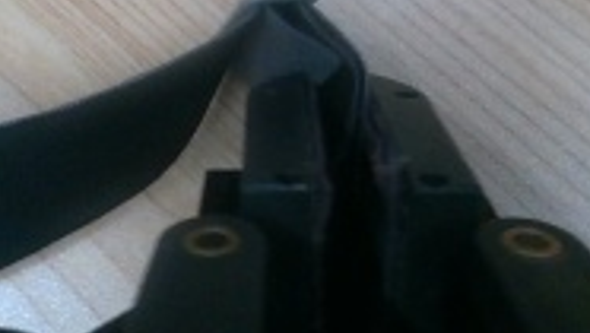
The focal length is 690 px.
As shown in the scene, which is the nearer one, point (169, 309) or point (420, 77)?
point (169, 309)

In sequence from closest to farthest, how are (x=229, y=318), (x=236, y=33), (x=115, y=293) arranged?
(x=229, y=318) → (x=236, y=33) → (x=115, y=293)

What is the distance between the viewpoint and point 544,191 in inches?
4.77

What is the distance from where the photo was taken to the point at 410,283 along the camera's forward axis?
0.08 metres

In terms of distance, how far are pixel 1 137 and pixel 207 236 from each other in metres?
0.05

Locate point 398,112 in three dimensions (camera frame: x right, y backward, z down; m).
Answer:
(0.013, -0.089, -0.007)

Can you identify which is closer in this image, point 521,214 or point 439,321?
point 439,321

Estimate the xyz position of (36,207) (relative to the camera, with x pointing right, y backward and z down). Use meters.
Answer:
(-0.042, -0.112, 0.007)

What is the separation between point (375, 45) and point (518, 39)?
0.085ft

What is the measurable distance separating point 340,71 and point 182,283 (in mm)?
39

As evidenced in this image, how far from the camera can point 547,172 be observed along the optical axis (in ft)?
0.40

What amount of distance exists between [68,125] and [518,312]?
60 mm

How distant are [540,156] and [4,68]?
3.83 inches

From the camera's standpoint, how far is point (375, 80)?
3.84 inches

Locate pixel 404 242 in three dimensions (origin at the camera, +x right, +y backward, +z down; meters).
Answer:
(0.012, -0.077, 0.008)

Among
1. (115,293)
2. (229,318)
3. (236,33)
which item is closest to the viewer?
(229,318)

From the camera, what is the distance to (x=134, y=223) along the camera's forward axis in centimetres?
11.7

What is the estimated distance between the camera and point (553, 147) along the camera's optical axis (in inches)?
4.82

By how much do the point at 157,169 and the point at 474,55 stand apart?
61 millimetres

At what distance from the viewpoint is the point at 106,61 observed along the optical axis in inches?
4.88

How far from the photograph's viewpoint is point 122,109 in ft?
0.30

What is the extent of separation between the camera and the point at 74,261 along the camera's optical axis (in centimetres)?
11.8

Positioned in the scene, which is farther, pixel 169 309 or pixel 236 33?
pixel 236 33
